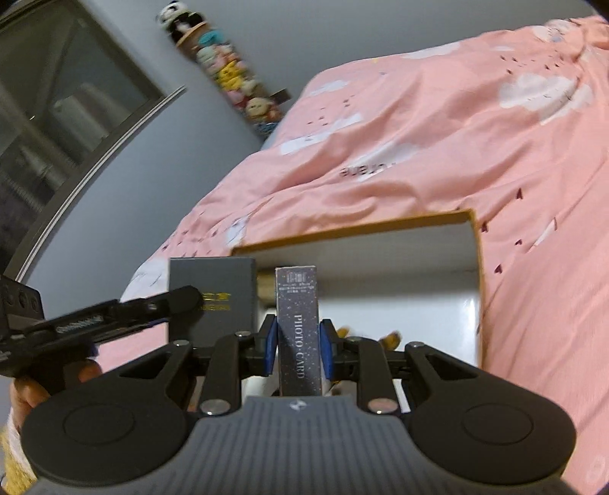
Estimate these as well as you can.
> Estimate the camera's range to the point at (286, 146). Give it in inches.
That's 24.3 inches.
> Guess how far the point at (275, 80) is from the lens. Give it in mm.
The point at (275, 80) sits about 1692 millimetres away.
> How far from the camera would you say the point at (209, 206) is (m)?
Roughly 0.643 metres.
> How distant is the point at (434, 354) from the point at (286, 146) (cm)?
My estimate is 61.5 centimetres.
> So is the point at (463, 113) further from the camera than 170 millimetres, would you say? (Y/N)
Y.
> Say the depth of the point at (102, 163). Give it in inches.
It's roughly 43.7 inches from the lens.
